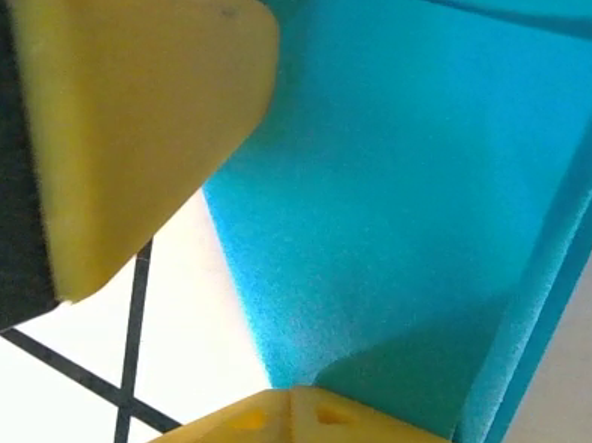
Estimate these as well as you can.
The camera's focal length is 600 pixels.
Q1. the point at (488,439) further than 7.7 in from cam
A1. nope

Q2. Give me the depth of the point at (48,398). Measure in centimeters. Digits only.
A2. 13.5

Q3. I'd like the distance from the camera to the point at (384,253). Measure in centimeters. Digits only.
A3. 8.4

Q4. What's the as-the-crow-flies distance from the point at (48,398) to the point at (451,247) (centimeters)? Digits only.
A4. 10.2

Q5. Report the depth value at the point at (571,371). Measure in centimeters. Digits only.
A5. 7.5

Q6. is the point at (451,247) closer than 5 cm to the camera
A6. nope

